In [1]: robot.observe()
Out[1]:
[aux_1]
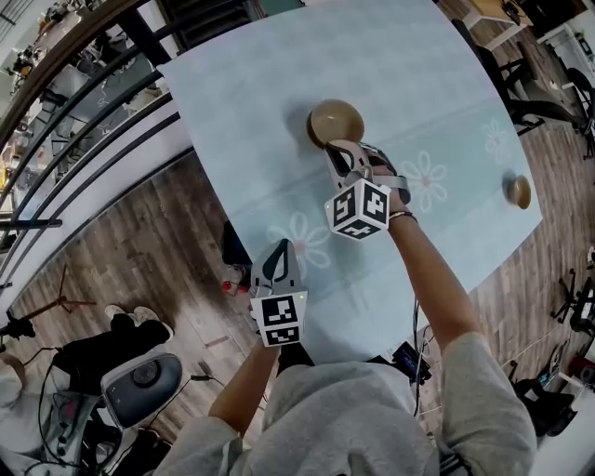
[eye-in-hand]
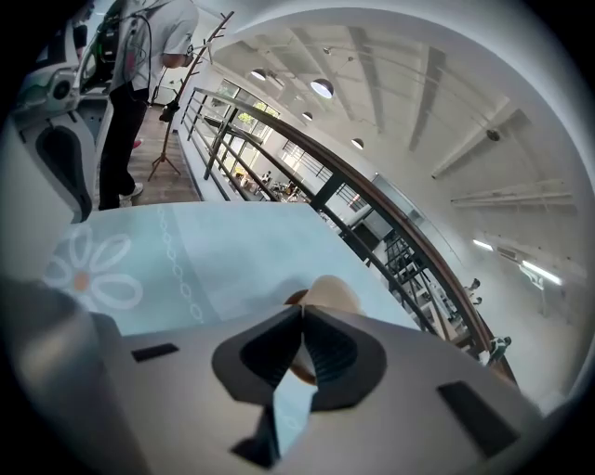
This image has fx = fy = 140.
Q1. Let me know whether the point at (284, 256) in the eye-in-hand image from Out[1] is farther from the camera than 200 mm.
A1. yes

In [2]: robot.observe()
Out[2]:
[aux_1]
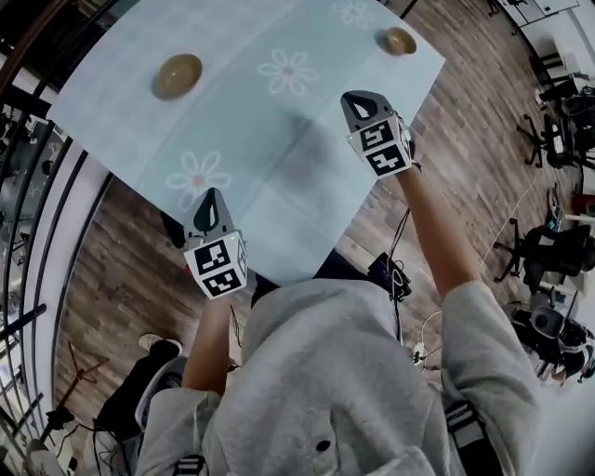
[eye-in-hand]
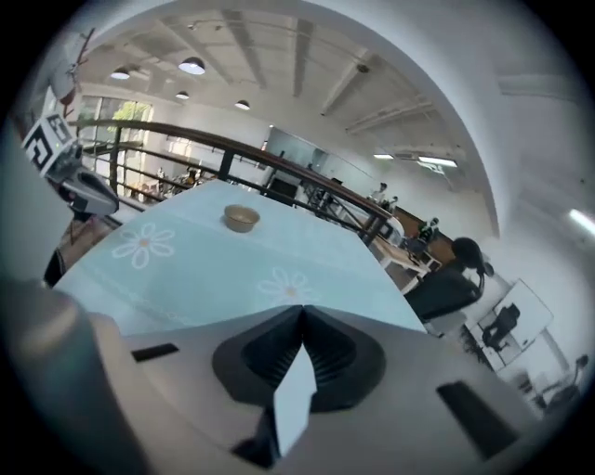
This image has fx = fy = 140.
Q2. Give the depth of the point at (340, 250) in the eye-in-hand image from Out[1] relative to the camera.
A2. about 452 mm

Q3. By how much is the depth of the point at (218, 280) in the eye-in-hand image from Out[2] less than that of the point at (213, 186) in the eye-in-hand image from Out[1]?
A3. 1157 mm

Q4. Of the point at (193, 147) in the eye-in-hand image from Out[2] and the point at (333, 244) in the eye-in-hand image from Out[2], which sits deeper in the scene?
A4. the point at (193, 147) in the eye-in-hand image from Out[2]

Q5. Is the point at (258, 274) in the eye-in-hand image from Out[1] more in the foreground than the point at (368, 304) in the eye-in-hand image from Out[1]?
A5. yes

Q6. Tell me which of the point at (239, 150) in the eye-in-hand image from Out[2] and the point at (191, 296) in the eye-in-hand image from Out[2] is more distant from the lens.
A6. the point at (239, 150) in the eye-in-hand image from Out[2]

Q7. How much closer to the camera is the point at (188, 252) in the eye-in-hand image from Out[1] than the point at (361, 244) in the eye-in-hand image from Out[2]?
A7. 684 mm

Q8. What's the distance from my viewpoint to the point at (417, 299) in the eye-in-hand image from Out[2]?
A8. about 525 mm

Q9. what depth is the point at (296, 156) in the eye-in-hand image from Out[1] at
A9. about 6616 mm

